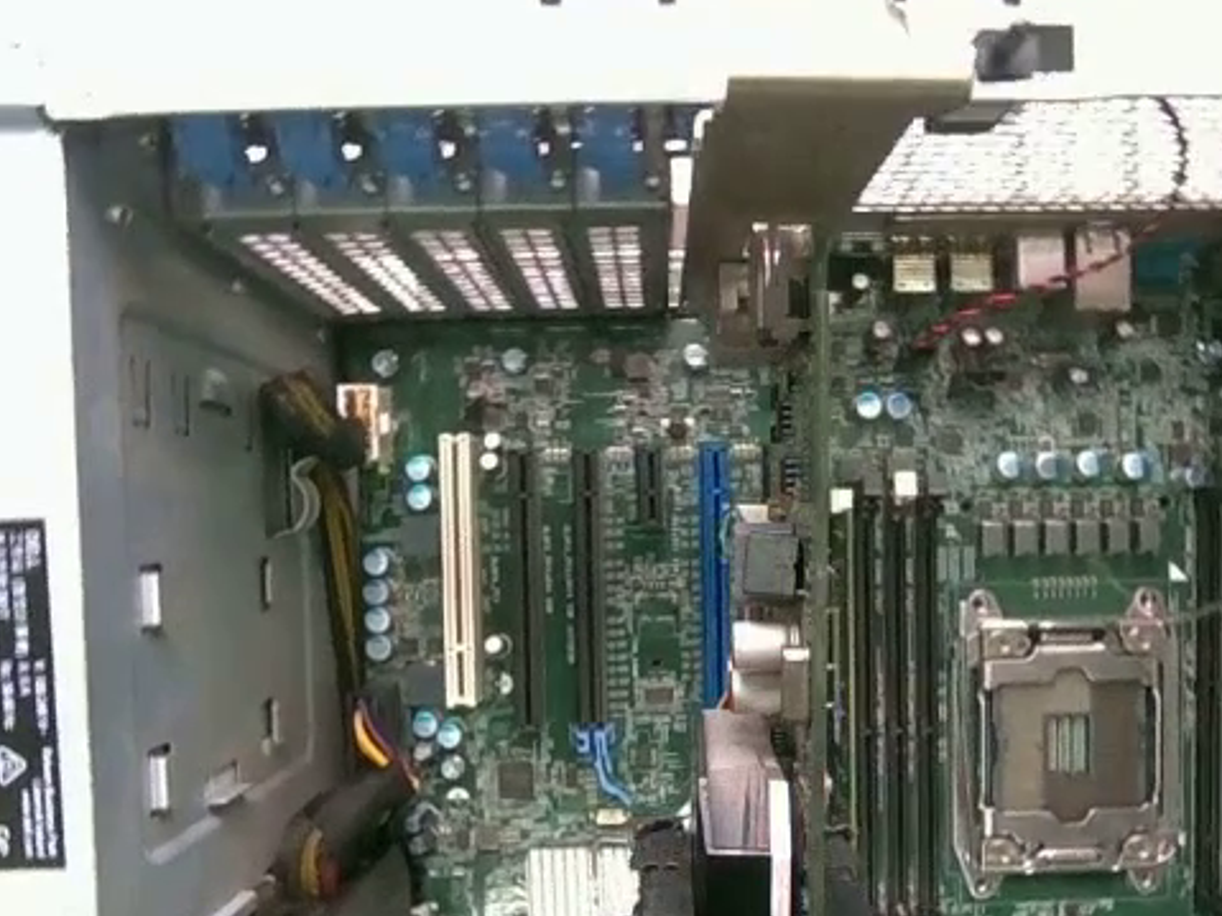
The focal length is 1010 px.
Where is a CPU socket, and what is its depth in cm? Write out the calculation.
Pixel: (1072, 731)
Edge pixels: (1067, 621), (1067, 871)
Size in the image = 871 - 621 = 250 px
True size ≈ 8.3 cm
Depth = focal length * true size / size in the image = 1010 * 8.3 / 250 = 33.5 cm
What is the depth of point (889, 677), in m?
0.328
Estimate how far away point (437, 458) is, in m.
0.325
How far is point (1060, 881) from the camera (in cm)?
33.6
